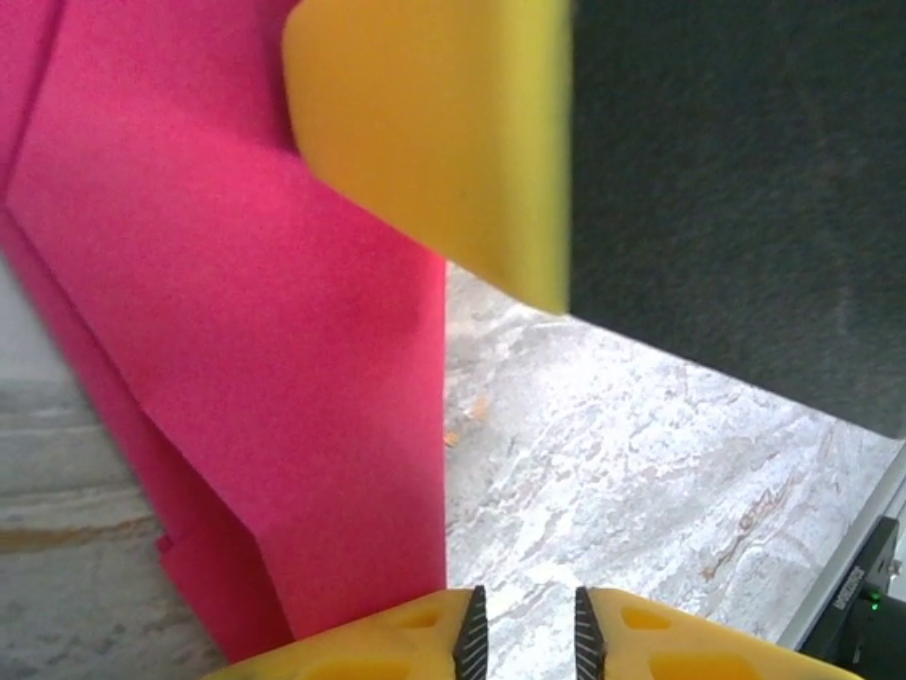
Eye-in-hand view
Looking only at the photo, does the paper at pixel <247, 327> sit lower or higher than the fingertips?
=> In the photo, the paper at pixel <247, 327> appears higher than the fingertips.
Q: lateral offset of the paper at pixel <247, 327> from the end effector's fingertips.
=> I'd say 32 mm to the left.
